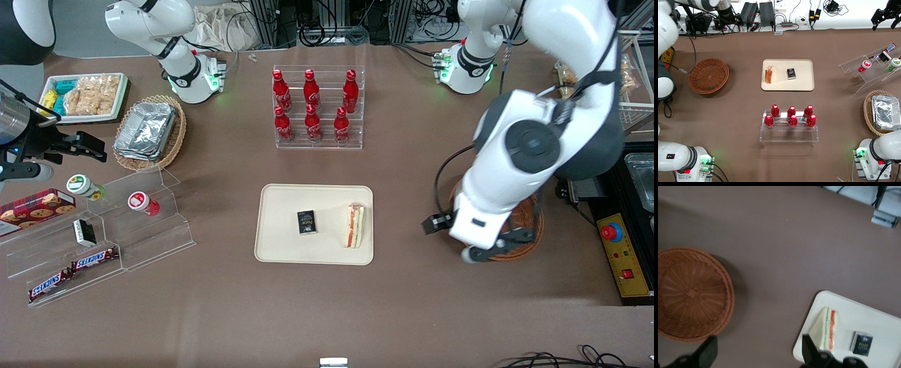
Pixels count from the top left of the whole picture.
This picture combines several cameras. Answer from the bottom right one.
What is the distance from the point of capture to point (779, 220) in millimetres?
468

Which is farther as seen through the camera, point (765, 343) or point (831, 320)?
point (765, 343)

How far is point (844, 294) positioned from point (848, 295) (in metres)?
0.013

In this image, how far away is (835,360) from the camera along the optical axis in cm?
10.2

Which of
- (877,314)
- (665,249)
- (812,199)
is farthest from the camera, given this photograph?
(877,314)

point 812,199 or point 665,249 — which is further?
point 812,199

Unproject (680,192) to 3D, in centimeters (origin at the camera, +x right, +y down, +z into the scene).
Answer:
(-31.1, -26.7, 45.5)

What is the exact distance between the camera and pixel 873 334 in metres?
0.511

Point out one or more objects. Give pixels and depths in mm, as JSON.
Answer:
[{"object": "basket", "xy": [692, 293], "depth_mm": 473}, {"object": "tray", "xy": [882, 317], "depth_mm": 505}, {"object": "sandwich", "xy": [824, 331], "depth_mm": 444}]

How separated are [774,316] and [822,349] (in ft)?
0.588

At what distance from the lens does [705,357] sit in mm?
115

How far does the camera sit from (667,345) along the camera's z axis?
0.503m

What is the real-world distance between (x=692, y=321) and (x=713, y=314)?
0.250 ft

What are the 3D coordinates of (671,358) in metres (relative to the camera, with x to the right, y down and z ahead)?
(-0.376, 0.278, 0.509)

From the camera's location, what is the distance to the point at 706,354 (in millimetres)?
118

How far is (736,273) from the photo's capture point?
483 millimetres

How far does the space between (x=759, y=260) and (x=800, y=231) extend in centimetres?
16.2

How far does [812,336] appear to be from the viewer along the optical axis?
0.487 meters
